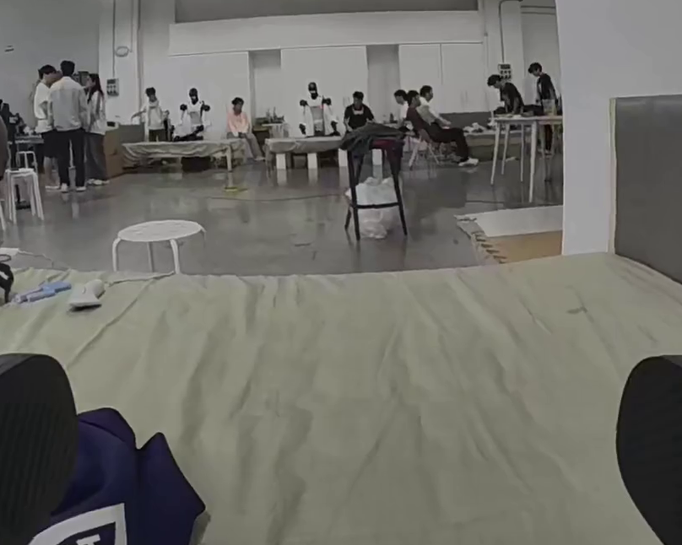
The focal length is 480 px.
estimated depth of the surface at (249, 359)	71.7 centimetres
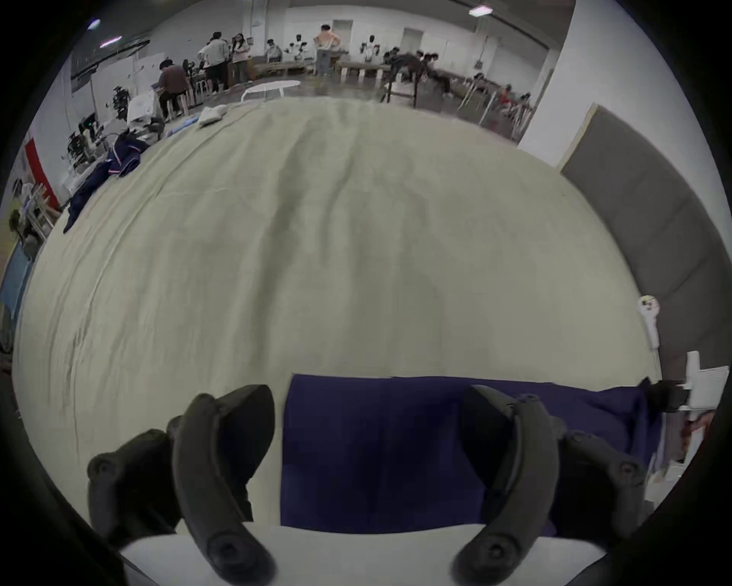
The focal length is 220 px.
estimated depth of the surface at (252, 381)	11.4 centimetres
